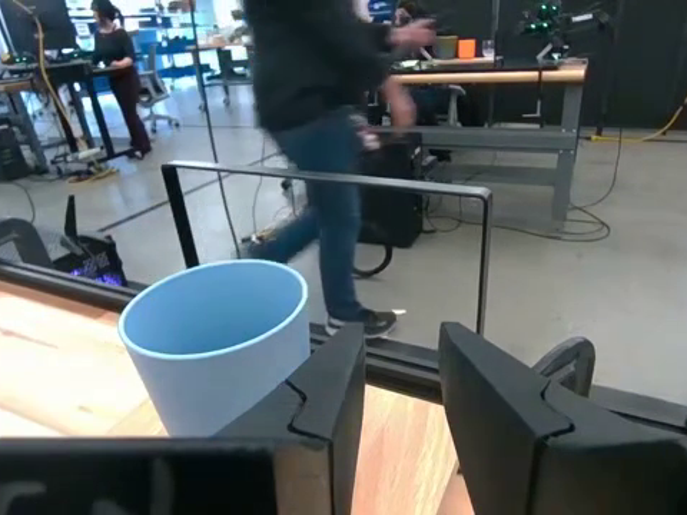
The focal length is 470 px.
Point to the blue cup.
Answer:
[219, 351]

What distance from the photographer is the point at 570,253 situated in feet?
7.643

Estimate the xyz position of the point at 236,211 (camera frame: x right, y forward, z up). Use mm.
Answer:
(-701, 3109, 307)

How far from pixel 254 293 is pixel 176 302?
0.037 m

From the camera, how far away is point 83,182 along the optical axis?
392.8 centimetres

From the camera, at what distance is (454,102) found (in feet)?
8.710

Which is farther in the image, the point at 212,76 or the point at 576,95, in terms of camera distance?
the point at 212,76

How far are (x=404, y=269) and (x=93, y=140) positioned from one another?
352.5 centimetres

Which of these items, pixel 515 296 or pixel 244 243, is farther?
pixel 244 243

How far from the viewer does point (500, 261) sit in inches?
91.78

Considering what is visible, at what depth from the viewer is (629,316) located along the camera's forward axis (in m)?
1.827

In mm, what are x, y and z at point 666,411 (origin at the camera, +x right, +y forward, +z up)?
(205, 280, -98)

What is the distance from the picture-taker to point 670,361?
62.36 inches

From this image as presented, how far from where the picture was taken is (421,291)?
6.914ft

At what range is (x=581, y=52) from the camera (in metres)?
2.817

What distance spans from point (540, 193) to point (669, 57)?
1982 millimetres

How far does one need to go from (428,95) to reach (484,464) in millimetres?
2890

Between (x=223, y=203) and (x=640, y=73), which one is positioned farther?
(x=640, y=73)
